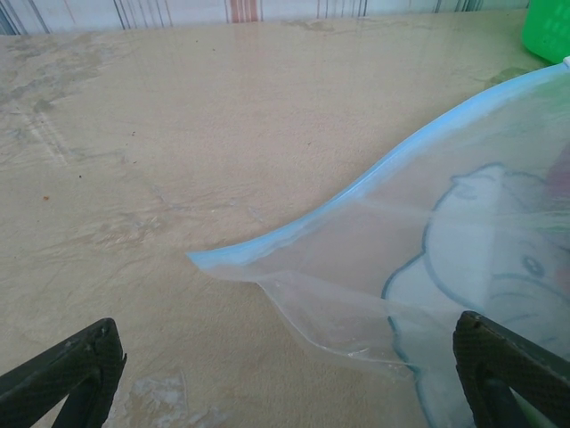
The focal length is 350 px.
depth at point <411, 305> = 0.166 meters
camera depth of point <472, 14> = 0.368 meters
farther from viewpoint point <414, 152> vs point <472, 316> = Point <414, 152>
